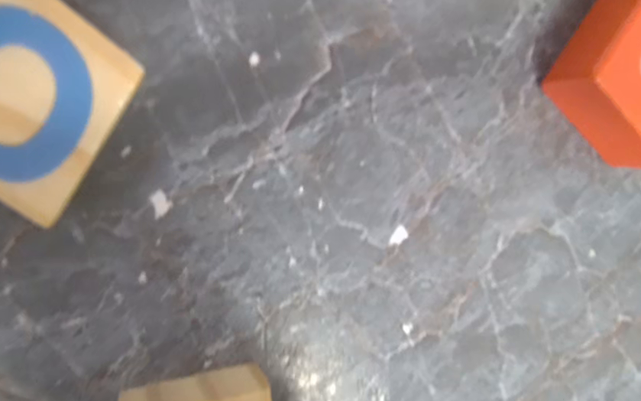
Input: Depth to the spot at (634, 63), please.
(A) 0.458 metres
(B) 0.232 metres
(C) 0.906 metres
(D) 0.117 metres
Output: D
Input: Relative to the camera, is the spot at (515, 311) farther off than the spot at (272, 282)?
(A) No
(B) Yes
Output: B
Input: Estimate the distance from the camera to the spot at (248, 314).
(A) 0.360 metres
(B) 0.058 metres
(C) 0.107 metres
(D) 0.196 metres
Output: C
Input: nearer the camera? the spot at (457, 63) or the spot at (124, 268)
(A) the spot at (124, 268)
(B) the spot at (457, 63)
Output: A
